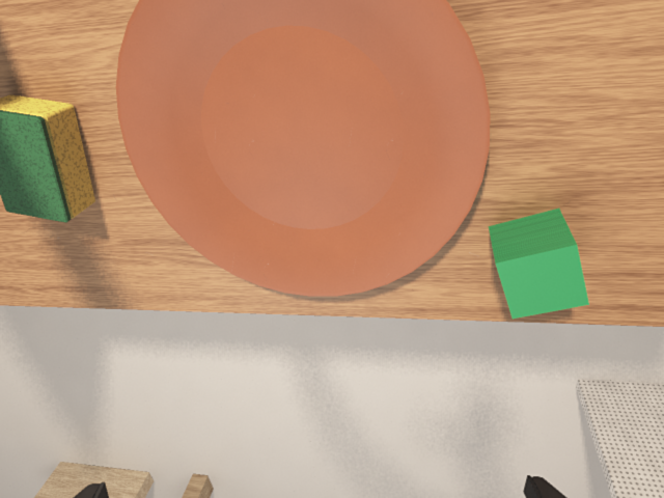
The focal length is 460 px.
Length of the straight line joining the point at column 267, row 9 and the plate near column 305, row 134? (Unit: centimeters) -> approx. 8.5 cm
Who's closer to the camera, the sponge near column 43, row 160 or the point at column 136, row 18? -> the point at column 136, row 18
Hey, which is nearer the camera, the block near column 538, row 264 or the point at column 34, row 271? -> the block near column 538, row 264
